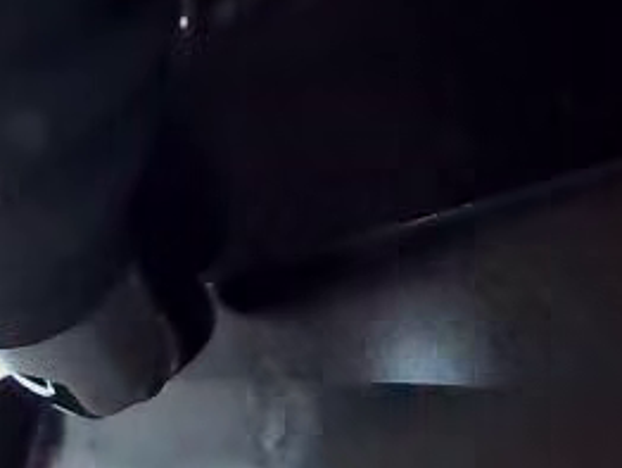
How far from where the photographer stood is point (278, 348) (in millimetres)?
97

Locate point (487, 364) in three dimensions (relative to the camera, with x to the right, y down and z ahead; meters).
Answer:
(0.017, 0.013, 0.071)

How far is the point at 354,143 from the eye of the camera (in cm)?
8.3

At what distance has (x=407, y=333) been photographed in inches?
3.13

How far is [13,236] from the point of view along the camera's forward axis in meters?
0.060

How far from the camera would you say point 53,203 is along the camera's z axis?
0.059 metres

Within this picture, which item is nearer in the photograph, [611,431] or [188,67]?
[611,431]

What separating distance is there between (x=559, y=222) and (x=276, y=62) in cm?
3.5

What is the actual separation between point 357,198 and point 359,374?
2.1cm

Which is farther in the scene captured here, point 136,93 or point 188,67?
point 188,67

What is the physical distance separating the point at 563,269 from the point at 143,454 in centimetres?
9.7

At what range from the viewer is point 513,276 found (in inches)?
2.75

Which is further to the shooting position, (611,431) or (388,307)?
(388,307)

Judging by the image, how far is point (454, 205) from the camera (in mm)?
78

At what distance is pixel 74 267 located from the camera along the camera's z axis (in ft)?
0.218

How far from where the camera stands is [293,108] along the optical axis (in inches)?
3.31

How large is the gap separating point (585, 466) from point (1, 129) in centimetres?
5.2

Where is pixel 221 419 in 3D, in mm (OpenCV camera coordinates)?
(-14, 29, 110)

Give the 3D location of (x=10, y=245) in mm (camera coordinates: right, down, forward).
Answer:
(-26, 1, 61)

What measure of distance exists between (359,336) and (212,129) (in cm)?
3.1
